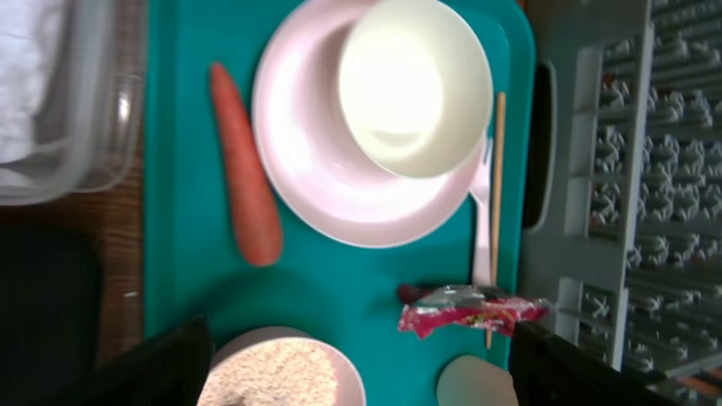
Is the distance from the camera to the surface at (178, 337) smaller than the distance from the camera to the surface at (349, 131)?
=> yes
Check whether the distance from the camera to the surface at (556, 341) is below 19 cm.
=> yes
Give the range difference of the surface at (469, 279) relative to the surface at (129, 310). (in cm)
=> 10.7 cm
how far away is the surface at (349, 131) from the surface at (113, 223)
(in cm)
=> 15.5 cm
